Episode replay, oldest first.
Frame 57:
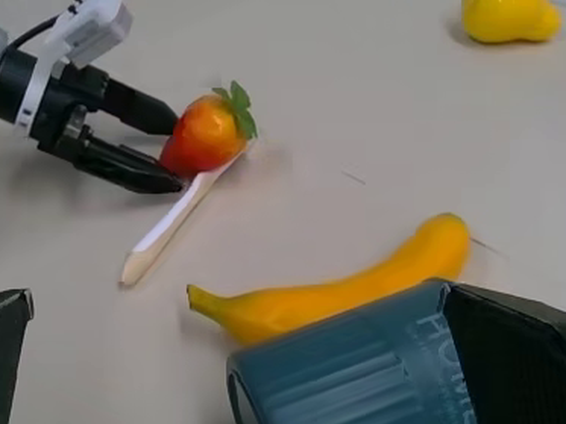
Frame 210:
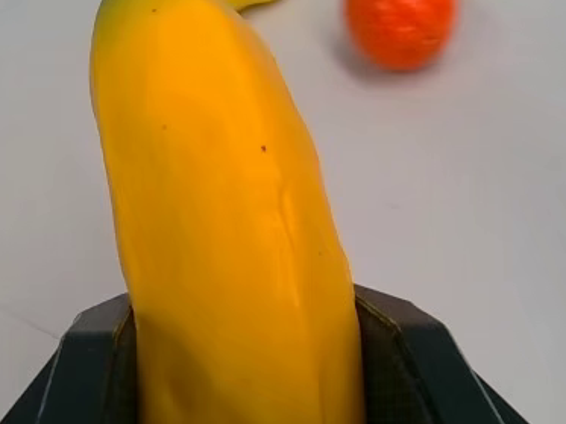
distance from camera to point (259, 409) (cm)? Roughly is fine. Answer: Approximately 7 cm
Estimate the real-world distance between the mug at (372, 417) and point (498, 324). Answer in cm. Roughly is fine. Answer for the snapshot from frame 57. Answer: Approximately 12 cm
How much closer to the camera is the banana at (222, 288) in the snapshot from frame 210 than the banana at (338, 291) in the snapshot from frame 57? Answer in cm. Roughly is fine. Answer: 22 cm
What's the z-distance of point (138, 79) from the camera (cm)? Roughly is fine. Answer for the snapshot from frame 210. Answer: Approximately 8 cm
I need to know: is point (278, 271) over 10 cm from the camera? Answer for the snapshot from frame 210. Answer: No
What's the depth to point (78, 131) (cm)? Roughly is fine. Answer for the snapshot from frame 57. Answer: Approximately 37 cm
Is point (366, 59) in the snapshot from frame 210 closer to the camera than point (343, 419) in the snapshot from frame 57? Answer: No
